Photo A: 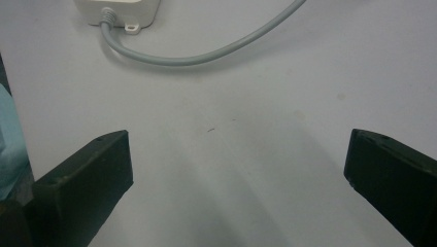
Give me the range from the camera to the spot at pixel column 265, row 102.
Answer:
It's 18.0 cm away.
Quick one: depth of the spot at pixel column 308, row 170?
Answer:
Depth: 15.2 cm.
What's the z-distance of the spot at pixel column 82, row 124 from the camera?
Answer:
Its depth is about 16.9 cm.
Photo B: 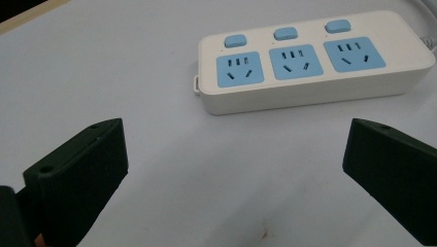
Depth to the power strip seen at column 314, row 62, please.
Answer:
Roughly 16.6 cm from the viewpoint.
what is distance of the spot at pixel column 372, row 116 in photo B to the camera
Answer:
About 16.7 cm from the camera.
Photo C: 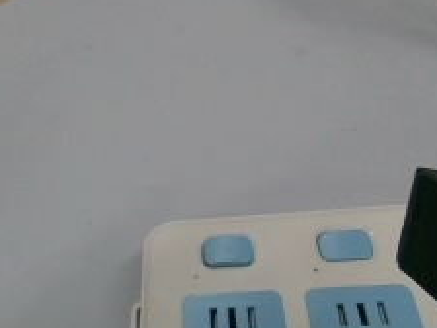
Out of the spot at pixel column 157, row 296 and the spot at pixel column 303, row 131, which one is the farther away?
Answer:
That would be the spot at pixel column 303, row 131.
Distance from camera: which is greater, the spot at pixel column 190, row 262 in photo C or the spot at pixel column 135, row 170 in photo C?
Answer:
That would be the spot at pixel column 135, row 170 in photo C.
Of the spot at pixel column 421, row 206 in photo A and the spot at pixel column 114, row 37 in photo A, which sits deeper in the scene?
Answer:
The spot at pixel column 114, row 37 in photo A is the farther one.
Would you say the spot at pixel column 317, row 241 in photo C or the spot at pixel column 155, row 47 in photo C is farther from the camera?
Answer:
The spot at pixel column 155, row 47 in photo C is the farther one.
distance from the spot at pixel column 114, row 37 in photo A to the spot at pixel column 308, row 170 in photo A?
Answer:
It comes to 21.1 cm.
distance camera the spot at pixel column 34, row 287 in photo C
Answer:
Approximately 18.6 cm.
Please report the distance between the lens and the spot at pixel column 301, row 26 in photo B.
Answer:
It's about 19.1 cm away.
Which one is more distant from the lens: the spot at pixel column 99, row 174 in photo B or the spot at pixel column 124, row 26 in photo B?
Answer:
The more distant is the spot at pixel column 124, row 26 in photo B.
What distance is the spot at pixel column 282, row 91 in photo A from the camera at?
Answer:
I'd say 18.5 cm.
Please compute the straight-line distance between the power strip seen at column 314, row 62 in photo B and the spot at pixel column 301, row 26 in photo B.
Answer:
Somewhere around 4.6 cm.
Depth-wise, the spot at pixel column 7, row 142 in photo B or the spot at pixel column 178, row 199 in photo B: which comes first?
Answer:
I'd say the spot at pixel column 178, row 199 in photo B.
